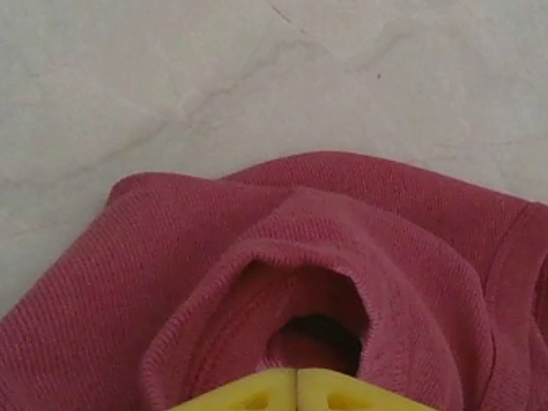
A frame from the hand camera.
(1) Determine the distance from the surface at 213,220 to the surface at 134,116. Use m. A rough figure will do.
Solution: 0.06 m
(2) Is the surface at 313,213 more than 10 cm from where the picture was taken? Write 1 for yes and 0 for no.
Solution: 1
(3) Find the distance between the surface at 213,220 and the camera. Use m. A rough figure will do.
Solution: 0.21 m
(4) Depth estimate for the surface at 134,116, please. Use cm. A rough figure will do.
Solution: 24 cm
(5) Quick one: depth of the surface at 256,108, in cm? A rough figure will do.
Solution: 26 cm
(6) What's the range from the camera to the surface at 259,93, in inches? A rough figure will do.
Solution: 10 in
